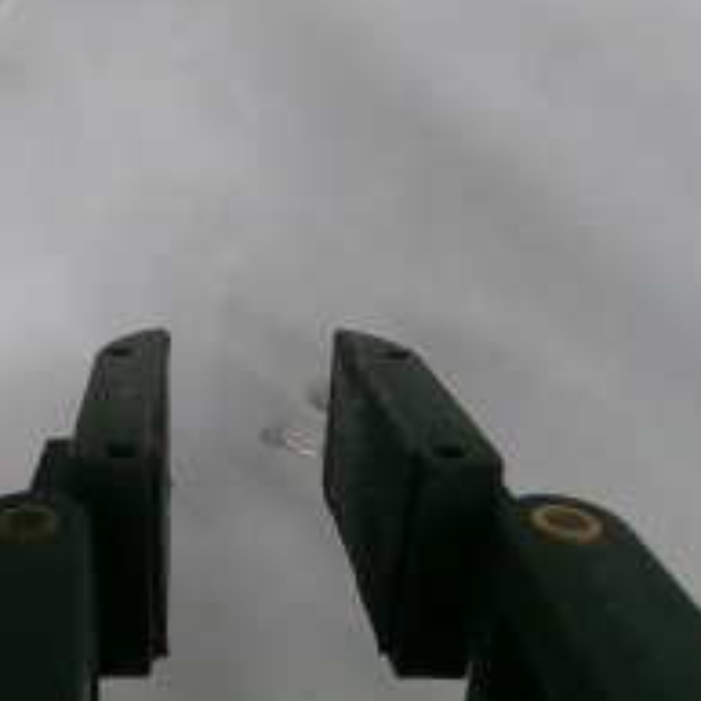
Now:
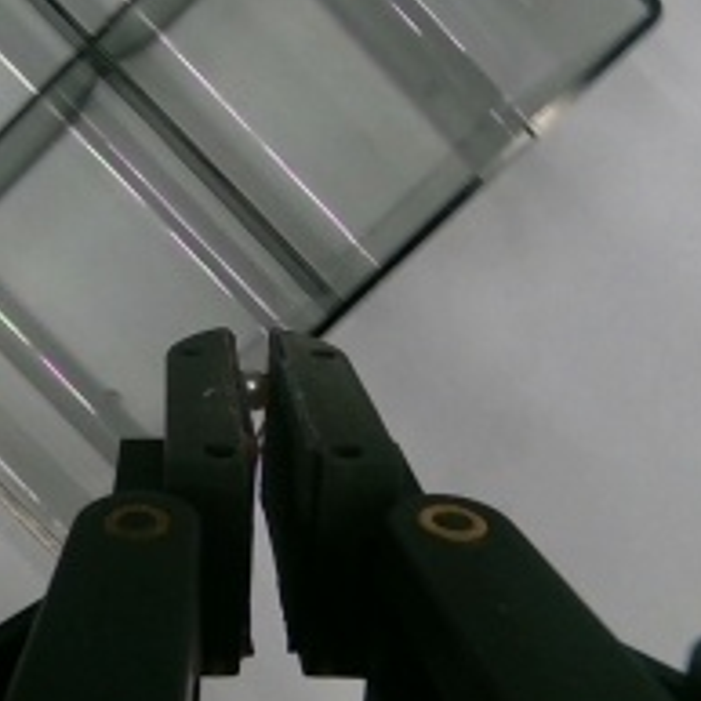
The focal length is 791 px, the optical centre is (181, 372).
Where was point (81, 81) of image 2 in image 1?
out of view
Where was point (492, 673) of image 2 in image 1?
on the gripper
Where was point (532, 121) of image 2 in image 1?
out of view
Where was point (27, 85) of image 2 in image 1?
out of view
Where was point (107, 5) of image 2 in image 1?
out of view
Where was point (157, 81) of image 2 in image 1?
out of view
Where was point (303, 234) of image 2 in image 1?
out of view
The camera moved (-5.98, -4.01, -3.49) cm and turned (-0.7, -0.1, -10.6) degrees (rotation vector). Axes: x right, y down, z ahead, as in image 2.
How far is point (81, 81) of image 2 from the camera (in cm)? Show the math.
Match in image 1: out of view, so can't triangulate
Depth by eye ~ 16.1 cm
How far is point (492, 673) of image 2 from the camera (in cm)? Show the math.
Match in image 1: it moves with the camera, so can't triangulate
Depth by eye ~ 5.4 cm
